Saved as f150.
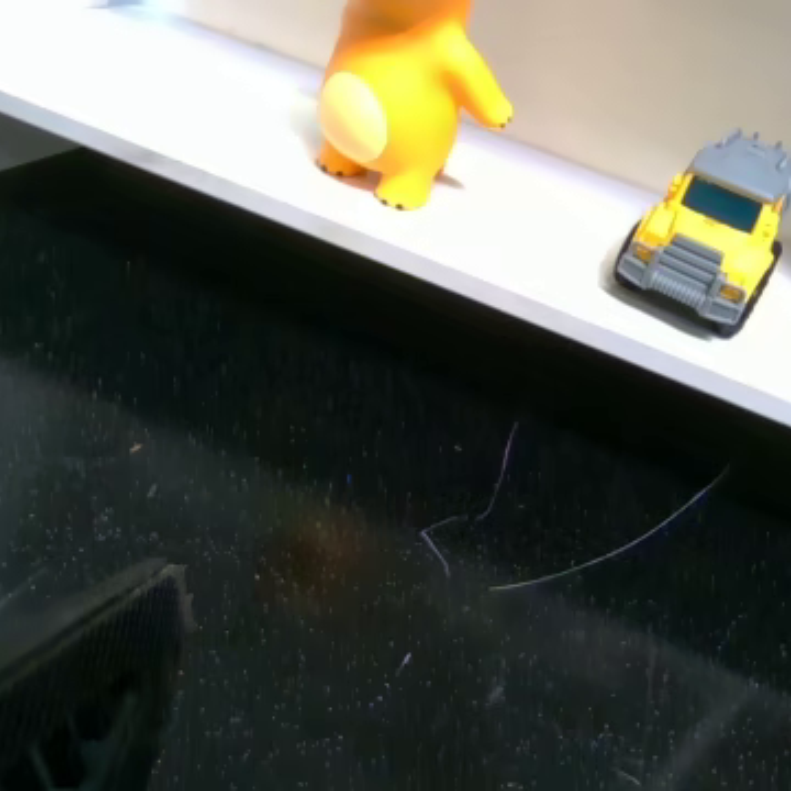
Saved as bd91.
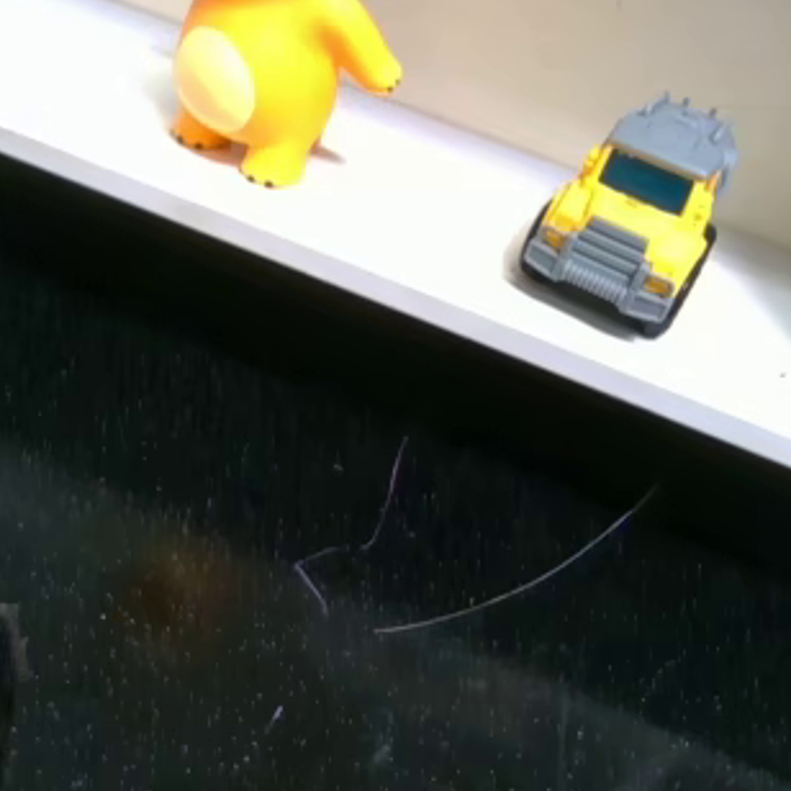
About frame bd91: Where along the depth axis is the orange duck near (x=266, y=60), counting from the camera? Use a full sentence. Seen from the camera, the orange duck near (x=266, y=60) lies at a depth of 30.5 centimeters.
